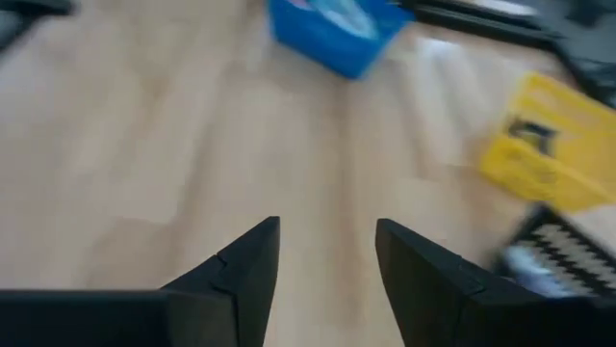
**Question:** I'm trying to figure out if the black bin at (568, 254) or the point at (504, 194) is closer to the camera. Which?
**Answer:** Pretty sure it's the black bin at (568, 254).

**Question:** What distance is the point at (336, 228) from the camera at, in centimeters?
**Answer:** Looks like 25.2 centimeters.

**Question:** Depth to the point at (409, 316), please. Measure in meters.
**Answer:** 0.081 meters, roughly.

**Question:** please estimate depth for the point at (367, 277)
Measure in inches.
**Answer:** 9.2 inches, roughly.

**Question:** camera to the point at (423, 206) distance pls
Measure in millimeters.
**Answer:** Somewhere near 284 millimeters.

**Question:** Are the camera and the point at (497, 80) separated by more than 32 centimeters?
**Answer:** yes

